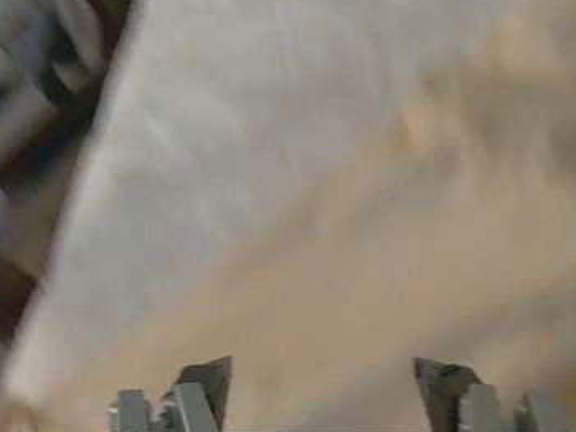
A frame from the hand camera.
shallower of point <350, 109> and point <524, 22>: Point <524, 22>.
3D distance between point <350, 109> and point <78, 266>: 37.8 centimetres.
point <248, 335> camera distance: 40.3 centimetres.
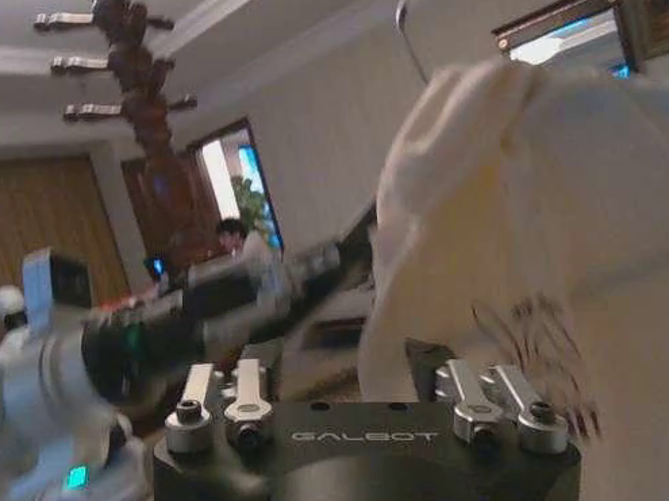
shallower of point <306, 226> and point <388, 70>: Point <388, 70>.
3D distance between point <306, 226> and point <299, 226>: 7.7 centimetres.
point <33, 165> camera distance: 484.6 centimetres.
